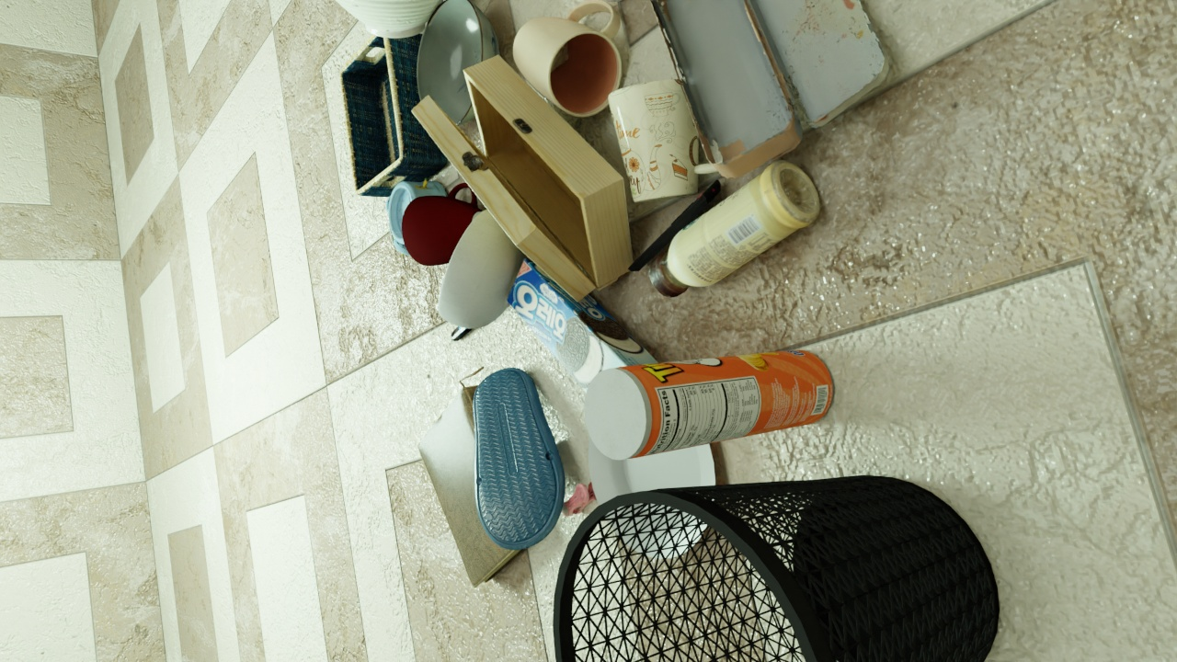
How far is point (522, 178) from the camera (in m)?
0.795
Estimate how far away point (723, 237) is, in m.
0.687
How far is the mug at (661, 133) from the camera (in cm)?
75.2
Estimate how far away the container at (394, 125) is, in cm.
113.3
